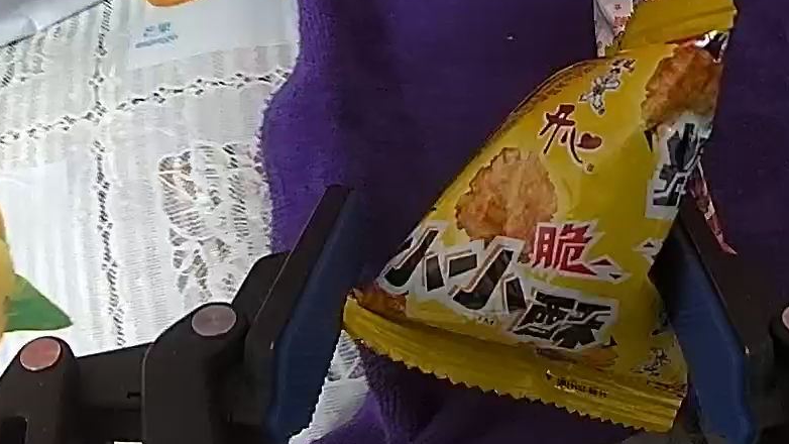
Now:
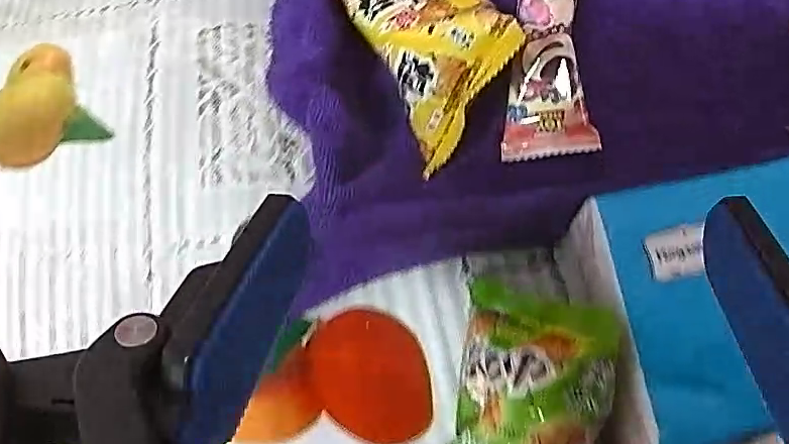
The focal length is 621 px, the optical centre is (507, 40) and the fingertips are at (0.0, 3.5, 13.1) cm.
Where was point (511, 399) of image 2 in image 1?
out of view
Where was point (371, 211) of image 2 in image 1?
[442, 421]
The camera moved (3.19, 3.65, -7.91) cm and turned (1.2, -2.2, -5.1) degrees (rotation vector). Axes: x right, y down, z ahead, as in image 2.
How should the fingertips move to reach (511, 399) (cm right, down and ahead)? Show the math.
In image 1: out of view, so can't triangulate
Depth ≈ 15.5 cm
Right of the camera ≈ 0.1 cm
Down from the camera ≈ 10.1 cm
Offset = (right, down, depth) - fingertips = (0.1, 10.1, 15.5) - (0.0, 3.5, 13.1) = (0.1, 6.6, 2.4) cm
Would closing now pinch that exact spot? no
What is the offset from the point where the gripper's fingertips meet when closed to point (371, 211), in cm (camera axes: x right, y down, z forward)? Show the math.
In image 1: (442, 421)
Lens distortion: too large to triangulate
Depth ≈ 18.8 cm
Right of the camera ≈ -4.3 cm
Down from the camera ≈ 5.4 cm
Offset = (right, down, depth) - fingertips = (-4.3, 5.4, 18.8) - (0.0, 3.5, 13.1) = (-4.3, 1.9, 5.7) cm
Would closing now pinch that exact spot? no
